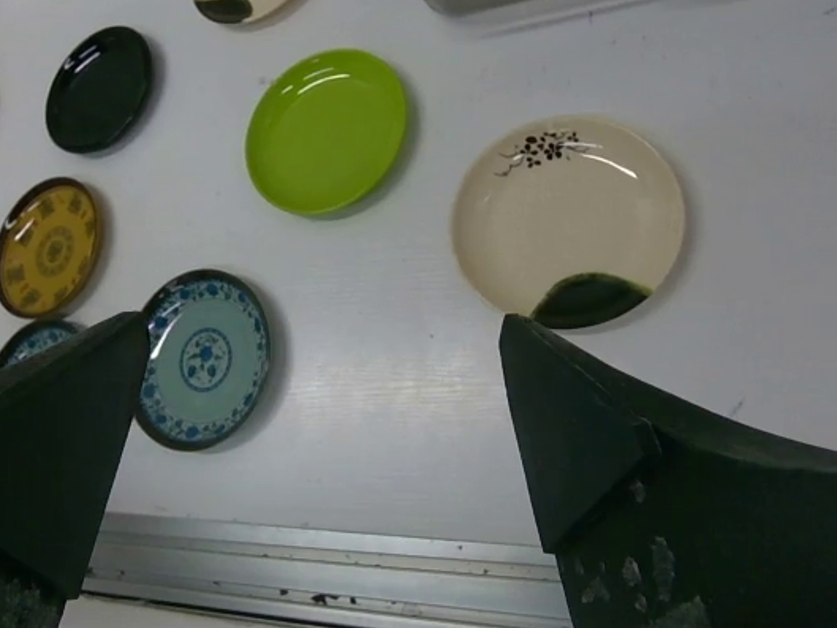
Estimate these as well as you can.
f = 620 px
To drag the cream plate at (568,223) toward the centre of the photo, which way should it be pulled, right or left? left
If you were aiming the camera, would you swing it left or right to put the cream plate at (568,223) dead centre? right
